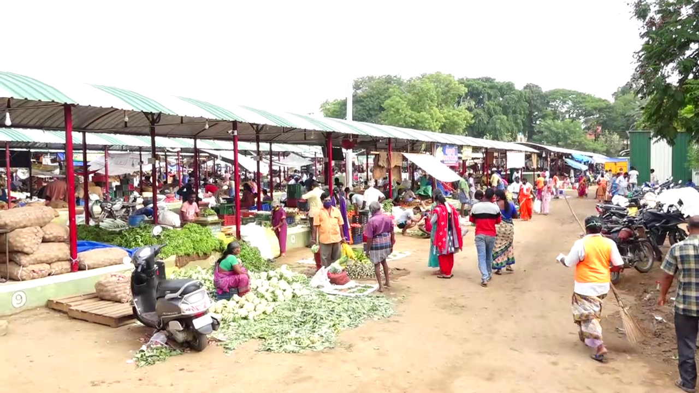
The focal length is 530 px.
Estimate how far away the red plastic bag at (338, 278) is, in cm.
841.4
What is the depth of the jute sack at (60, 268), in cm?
748.4
